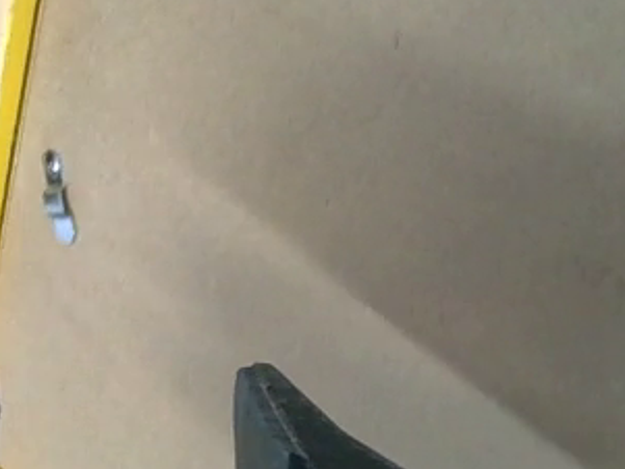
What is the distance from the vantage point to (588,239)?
0.154 meters

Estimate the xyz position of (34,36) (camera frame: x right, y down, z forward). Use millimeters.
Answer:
(-70, -50, 219)

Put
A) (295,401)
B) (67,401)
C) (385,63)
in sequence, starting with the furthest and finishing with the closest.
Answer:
(67,401) → (385,63) → (295,401)

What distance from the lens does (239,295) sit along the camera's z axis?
0.205m

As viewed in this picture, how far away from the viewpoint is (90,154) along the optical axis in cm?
22.1

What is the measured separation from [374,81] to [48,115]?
97 mm

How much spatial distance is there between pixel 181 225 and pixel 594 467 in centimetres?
10.1

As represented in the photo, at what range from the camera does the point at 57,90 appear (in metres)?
0.222

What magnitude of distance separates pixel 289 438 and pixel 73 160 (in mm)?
141

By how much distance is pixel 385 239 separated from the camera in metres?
0.177

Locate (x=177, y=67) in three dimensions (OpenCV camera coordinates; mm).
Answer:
(-30, -36, 196)

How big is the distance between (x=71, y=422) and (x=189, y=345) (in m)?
0.062

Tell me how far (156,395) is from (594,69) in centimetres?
13.6

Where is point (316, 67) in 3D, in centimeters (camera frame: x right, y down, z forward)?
(0.0, -3.2, 17.5)

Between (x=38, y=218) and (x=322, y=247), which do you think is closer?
(x=322, y=247)

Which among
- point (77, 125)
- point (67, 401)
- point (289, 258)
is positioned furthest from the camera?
point (67, 401)

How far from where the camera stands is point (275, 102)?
18.4 centimetres

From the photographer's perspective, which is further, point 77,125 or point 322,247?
point 77,125

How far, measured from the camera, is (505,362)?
0.168 meters

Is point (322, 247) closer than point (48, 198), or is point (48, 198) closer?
point (322, 247)

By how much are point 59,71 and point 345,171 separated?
0.085m

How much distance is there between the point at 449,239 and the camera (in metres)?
0.169

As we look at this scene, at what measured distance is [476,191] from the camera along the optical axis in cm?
16.4
